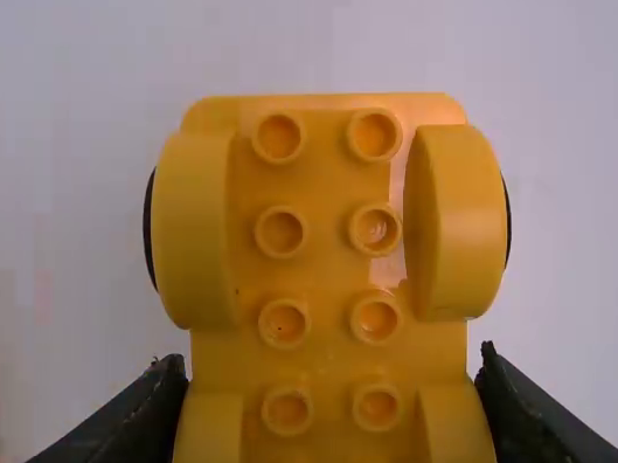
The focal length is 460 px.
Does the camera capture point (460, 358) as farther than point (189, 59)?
No

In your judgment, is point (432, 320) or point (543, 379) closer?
point (432, 320)

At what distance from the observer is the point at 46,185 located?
231mm

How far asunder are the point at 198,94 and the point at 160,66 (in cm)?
2.4

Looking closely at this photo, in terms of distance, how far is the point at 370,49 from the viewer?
0.790 ft

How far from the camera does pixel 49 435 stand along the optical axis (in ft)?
0.74

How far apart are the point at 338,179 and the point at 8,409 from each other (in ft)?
0.75

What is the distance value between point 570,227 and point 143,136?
0.23 metres

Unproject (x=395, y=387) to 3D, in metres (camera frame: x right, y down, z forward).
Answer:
(0.016, 0.028, 0.083)

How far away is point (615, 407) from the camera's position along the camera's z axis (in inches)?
9.44

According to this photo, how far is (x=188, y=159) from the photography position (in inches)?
2.97

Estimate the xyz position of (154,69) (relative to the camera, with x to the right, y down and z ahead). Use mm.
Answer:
(-80, -84, 235)

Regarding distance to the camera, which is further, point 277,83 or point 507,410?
point 277,83

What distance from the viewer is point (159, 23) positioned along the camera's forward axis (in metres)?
0.24

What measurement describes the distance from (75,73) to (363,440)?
23.1 centimetres

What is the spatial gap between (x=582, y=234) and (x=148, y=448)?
0.24 m

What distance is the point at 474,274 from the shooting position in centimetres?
7.5

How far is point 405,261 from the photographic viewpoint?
3.26 inches

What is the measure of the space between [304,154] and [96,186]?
0.606 ft

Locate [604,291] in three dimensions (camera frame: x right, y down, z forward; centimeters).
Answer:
(16.1, 3.3, 24.1)

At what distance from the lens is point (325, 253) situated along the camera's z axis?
0.08 metres
